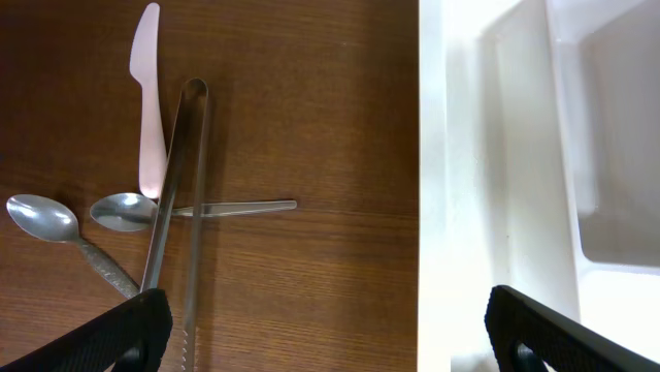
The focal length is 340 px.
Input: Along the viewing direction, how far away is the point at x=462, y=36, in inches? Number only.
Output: 11.0
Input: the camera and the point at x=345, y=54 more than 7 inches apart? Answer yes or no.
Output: yes
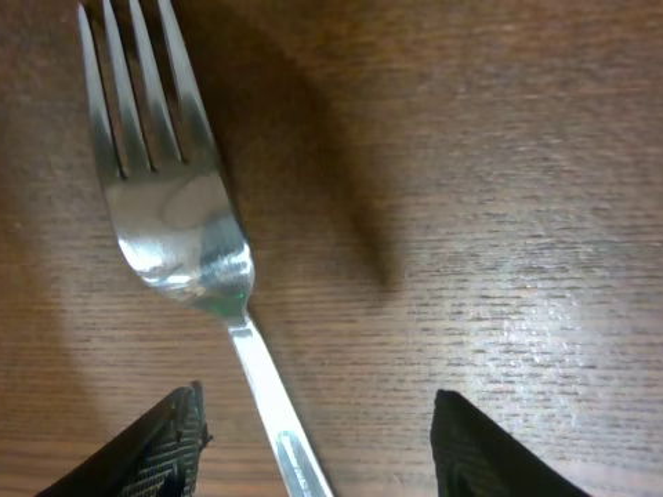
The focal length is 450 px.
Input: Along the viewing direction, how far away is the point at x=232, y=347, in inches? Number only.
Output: 4.8
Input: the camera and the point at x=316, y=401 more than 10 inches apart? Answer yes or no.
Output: no
